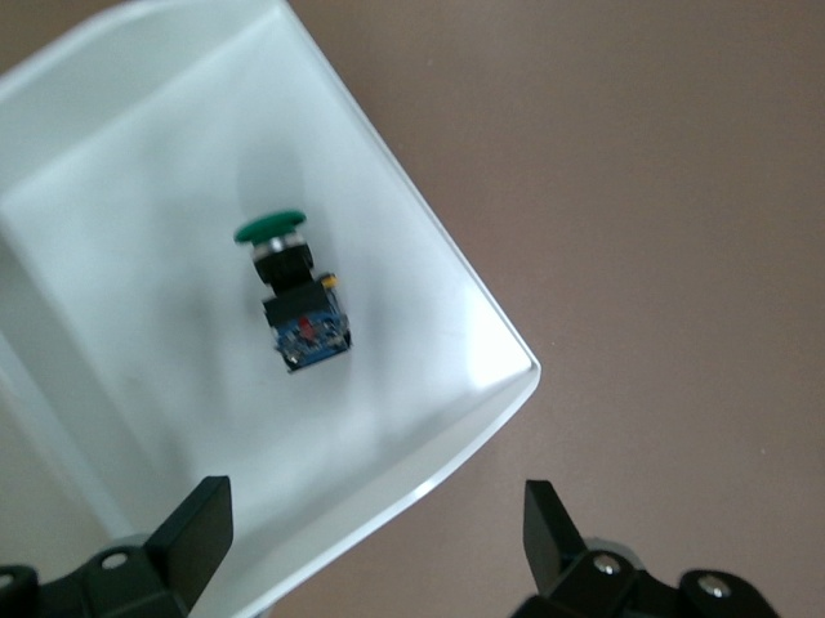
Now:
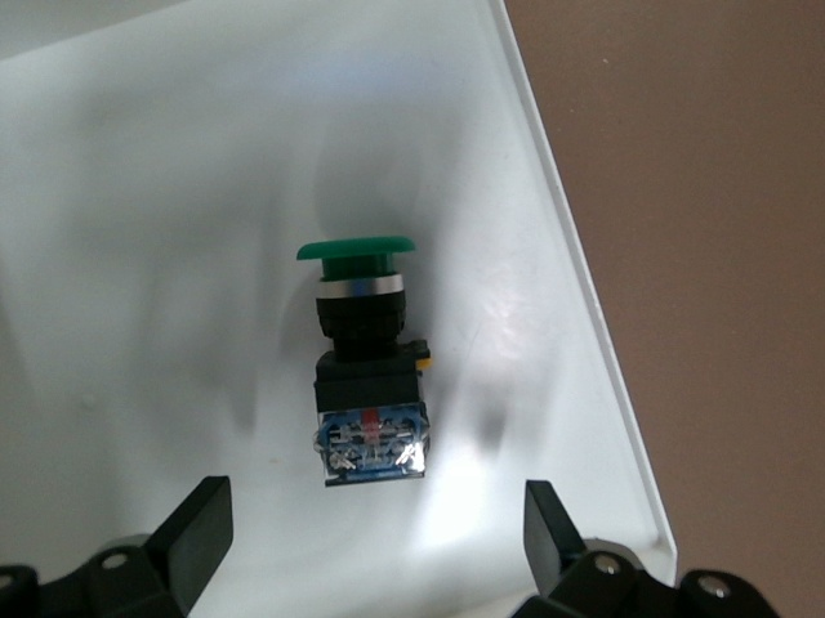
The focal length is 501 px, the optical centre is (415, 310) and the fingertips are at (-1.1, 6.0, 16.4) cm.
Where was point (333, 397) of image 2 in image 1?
[277, 316]
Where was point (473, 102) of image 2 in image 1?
[322, 117]
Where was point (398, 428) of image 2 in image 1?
[323, 324]
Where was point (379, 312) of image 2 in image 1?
[291, 257]
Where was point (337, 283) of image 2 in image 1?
[261, 248]
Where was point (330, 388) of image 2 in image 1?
[274, 311]
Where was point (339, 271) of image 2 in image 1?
[260, 239]
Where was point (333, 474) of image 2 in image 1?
[291, 365]
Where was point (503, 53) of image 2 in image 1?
[330, 81]
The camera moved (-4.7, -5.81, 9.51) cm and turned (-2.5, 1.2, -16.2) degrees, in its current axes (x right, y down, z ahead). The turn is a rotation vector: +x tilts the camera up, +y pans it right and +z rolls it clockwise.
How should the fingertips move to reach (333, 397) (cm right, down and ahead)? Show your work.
In image 1: (277, 316)
Lens distortion: small
Without the rotation = (277, 316) rotated by (2.5, -1.2, 16.2) degrees = (272, 254)
Disparity in y = 254 - 397 = -143 px
Pixels from centre = 254 - 310 = -56 px
Depth = (focal length × move down - pixels from centre × move ahead) / disparity = (501 × (-5.81) - (-56) × 9.51) / (-143) = (-2910.81 - (-532.56)) / (-143) = -2378.25 / (-143) = 16.6 cm
Right of the camera = (x - centre x) × depth / focal length = (333 - 415) × 16.6 / 501 = -2.7 cm
Down from the camera = (y - centre y) × depth / focal length = (397 - 310) × 16.6 / 501 = 2.9 cm
Offset = (right, down, depth) - fingertips = (-2.7, 2.9, 16.6) - (-1.1, 6.0, 16.4) = (-1.6, -3.1, 0.2) cm
Would the fingertips close on that exact spot? no
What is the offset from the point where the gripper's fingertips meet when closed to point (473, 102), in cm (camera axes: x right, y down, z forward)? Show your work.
In image 1: (322, 117)
Lens distortion: small
Without the rotation = (322, 117) rotated by (2.5, -1.2, 16.2) degrees = (371, 71)
Disparity in x = 371 - 473 = -102 px
Pixels from centre = 371 - 415 = -44 px
Depth = (focal length × move right - pixels from centre × move ahead) / disparity = (501 × (-4.7) - (-44) × 9.51) / (-102) = (-2354.7 - (-418.44)) / (-102) = -1936.26 / (-102) = 19.0 cm
Right of the camera = (x - centre x) × depth / focal length = (473 - 415) × 19.0 / 501 = 2.2 cm
Down from the camera = (y - centre y) × depth / focal length = (102 - 310) × 19.0 / 501 = -7.9 cm
Offset = (right, down, depth) - fingertips = (2.2, -7.9, 19.0) - (-1.1, 6.0, 16.4) = (3.3, -13.9, 2.6) cm
Would the fingertips close on that exact spot? no
